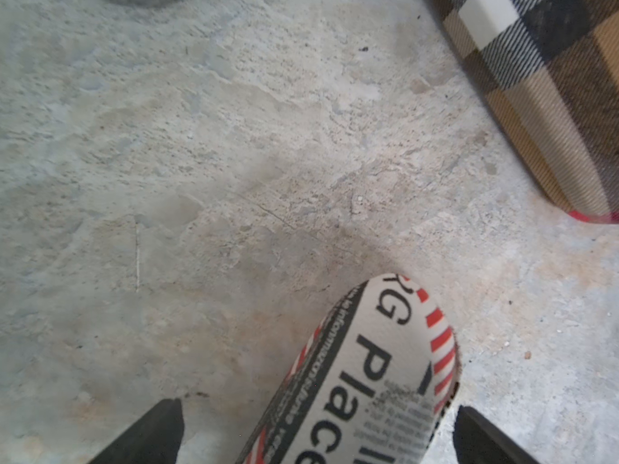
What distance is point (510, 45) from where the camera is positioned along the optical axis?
0.346 ft

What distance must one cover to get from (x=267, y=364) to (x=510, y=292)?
0.358 feet

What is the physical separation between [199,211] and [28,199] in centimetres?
5.8

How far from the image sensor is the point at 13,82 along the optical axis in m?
0.109

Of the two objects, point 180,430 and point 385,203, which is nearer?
point 180,430

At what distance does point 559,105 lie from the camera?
0.105m

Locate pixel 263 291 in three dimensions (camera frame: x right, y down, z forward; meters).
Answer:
(-0.018, 0.022, 0.119)

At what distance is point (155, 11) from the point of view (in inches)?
4.48

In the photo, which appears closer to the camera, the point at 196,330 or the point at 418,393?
the point at 418,393

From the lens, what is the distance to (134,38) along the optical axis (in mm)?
113

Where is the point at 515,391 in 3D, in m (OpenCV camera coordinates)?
(0.093, 0.067, 0.131)

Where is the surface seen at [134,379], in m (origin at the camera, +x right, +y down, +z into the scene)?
(-0.065, 0.051, 0.114)

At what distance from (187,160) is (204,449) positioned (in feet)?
0.340

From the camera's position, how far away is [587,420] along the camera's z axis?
13.6 cm

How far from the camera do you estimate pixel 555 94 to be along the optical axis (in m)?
0.104

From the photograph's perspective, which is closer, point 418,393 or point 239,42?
point 418,393

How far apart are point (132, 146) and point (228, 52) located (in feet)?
0.158

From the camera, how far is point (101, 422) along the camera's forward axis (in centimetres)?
11.3

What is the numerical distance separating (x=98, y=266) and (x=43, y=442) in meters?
0.063

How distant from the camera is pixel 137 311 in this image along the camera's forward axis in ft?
0.374

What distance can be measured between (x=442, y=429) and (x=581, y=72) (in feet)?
0.457
